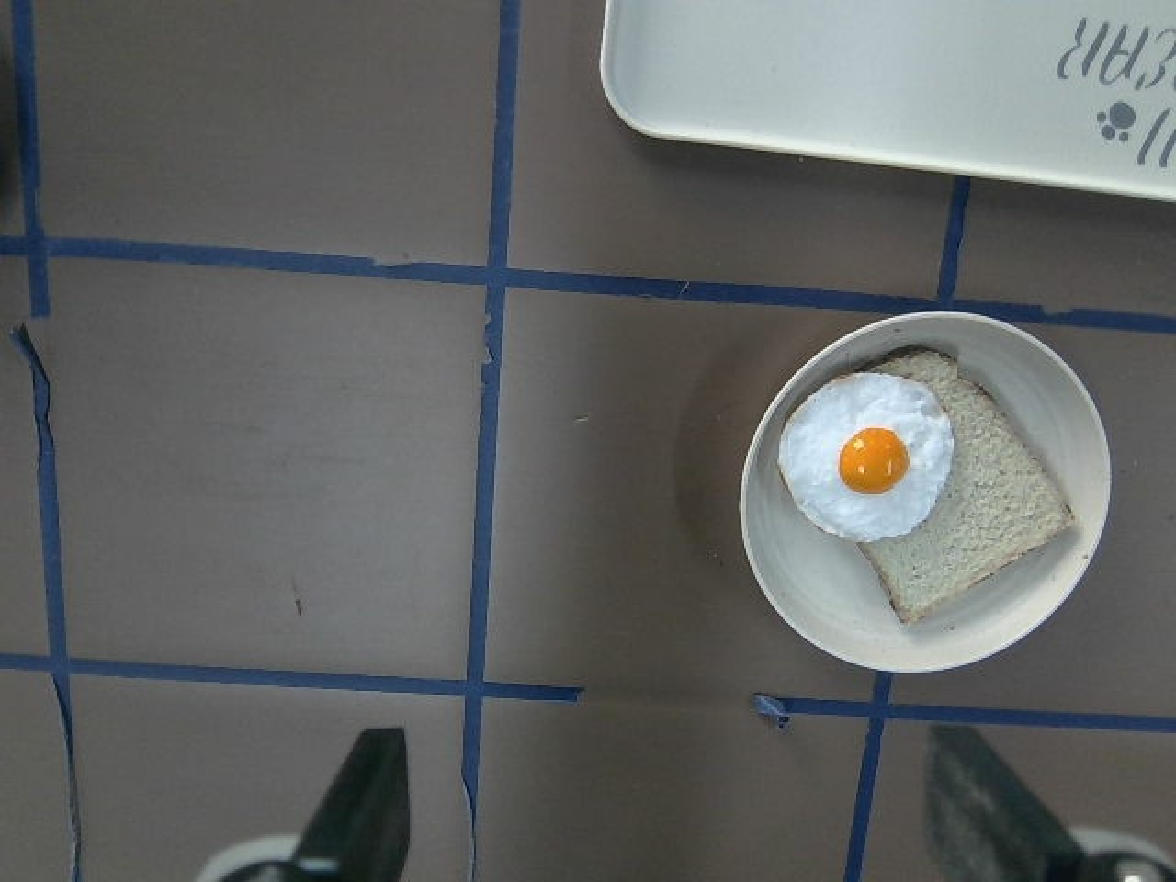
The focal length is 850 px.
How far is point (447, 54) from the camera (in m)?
0.43
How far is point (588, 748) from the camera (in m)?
0.51
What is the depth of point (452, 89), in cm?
43.4
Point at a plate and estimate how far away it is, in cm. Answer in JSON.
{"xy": [814, 574], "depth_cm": 48.4}
